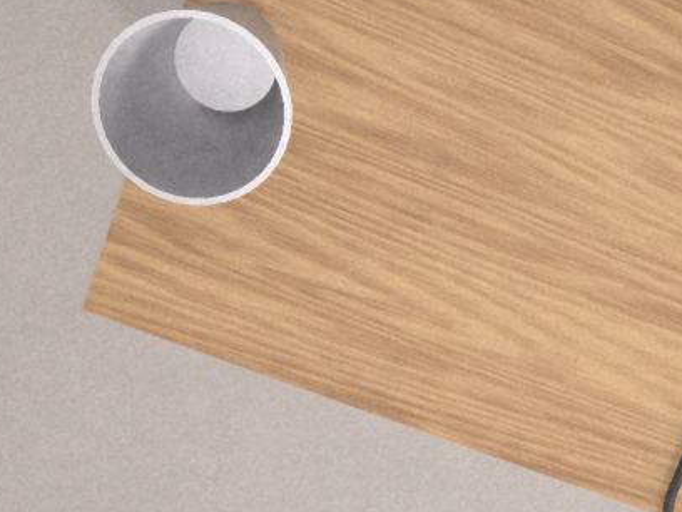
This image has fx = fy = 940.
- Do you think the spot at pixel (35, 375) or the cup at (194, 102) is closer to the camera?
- the cup at (194, 102)
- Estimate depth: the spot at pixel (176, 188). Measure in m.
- 0.402 meters
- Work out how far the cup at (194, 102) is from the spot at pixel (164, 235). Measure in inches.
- 3.1 inches
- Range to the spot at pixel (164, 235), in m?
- 0.511 meters
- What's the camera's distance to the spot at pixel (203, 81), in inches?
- 18.6 inches
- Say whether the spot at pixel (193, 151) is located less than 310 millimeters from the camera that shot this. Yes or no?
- no
